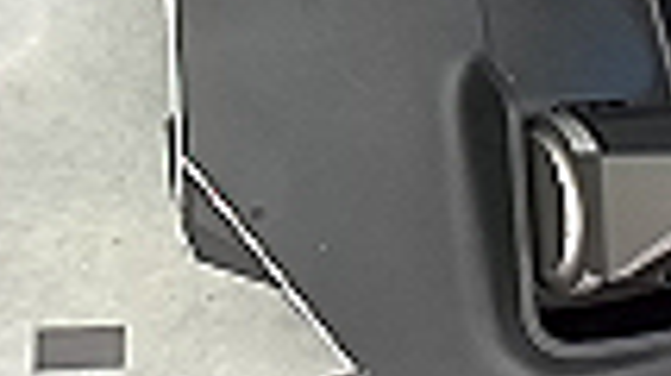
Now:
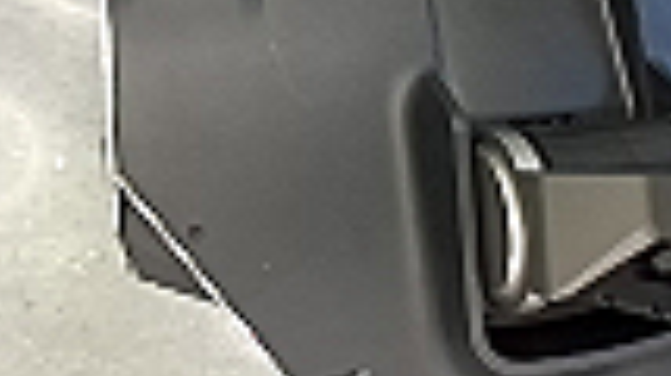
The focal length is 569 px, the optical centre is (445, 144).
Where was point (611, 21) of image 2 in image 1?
[654, 1]
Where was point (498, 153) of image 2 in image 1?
[554, 136]
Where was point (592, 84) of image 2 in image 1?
[638, 68]
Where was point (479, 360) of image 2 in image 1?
[530, 341]
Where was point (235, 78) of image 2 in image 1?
[293, 63]
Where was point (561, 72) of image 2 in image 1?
[607, 57]
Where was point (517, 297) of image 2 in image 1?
[573, 278]
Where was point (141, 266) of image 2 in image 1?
[198, 246]
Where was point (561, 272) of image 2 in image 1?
[619, 253]
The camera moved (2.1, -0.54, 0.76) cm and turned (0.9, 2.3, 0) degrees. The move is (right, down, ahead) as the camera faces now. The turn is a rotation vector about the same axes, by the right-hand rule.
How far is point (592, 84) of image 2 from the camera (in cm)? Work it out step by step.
Same point in image 1: (638, 68)
Lens distortion: small
With the camera's turn undone = (638, 68) rotated by (-0.9, -2.3, 0) degrees = (613, 78)
Disparity in x = 613 - 592 = 21 px
Pixels from centre = 613 - 445 = 168 px
Depth = (focal length · move right - pixels from centre · move ahead) / disparity = (569 · 2.1 - 168 · 0.76) / 21 = (1194.9 - 127.68) / 21 = 1067.22 / 21 = 50.8 cm
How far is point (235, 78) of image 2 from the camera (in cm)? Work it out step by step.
Same point in image 1: (293, 63)
Lens distortion: small
With the camera's turn undone = (293, 63) rotated by (-0.9, -2.3, 0) degrees = (269, 71)
Disparity in x = 269 - 235 = 34 px
Pixels from centre = 269 - 445 = -176 px
Depth = (focal length · move right - pixels from centre · move ahead) / disparity = (569 · 2.1 - (-176) · 0.76) / 34 = (1194.9 - (-133.76)) / 34 = 1328.66 / 34 = 39.1 cm
